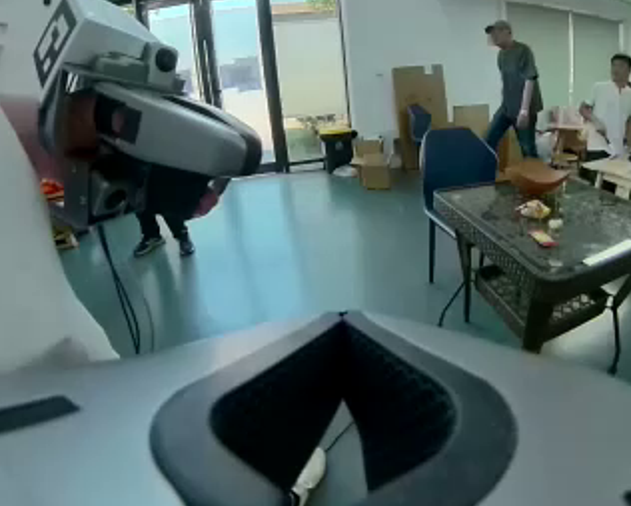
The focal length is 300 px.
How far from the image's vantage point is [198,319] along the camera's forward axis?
5.676 ft

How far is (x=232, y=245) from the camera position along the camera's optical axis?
2440mm

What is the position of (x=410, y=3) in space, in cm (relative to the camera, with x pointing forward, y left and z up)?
(282.2, -116.5, 309.7)

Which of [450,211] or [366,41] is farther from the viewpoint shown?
[366,41]

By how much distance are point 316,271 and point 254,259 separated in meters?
0.493

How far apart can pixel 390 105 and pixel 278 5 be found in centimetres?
197.8

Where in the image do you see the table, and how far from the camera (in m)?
(590, 249), 0.613 m

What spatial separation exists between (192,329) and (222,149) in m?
1.713

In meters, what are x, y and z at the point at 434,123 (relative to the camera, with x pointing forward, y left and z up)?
(3.357, -1.499, 1.592)

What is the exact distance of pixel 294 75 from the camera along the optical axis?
3.425m

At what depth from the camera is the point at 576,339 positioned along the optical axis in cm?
119.9

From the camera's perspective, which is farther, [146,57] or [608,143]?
[608,143]

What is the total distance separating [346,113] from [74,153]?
4024mm

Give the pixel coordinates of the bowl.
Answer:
(534, 179)

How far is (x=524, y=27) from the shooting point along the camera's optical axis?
9.948ft

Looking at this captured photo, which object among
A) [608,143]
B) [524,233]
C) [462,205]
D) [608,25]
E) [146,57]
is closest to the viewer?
[146,57]

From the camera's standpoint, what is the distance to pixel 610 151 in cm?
178.5

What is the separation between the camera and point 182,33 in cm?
301.1

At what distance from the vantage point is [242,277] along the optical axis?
2.034m
